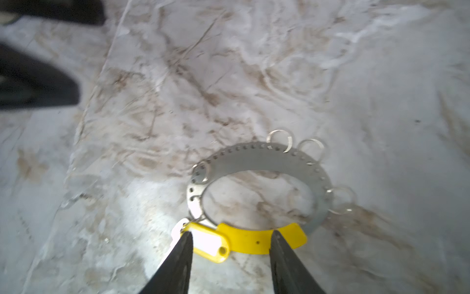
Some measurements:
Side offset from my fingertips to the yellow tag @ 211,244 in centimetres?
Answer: left: 1.6 centimeters
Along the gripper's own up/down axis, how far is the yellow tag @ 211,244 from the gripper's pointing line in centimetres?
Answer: down: 5.5 centimeters
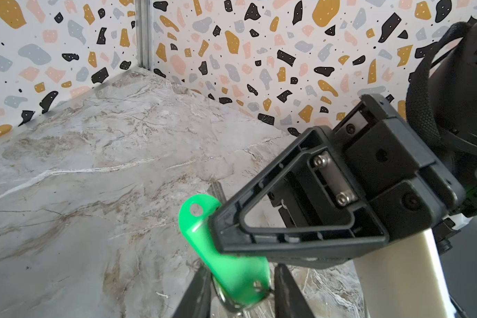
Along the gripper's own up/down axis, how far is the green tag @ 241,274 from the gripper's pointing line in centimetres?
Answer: up: 0.2 centimeters
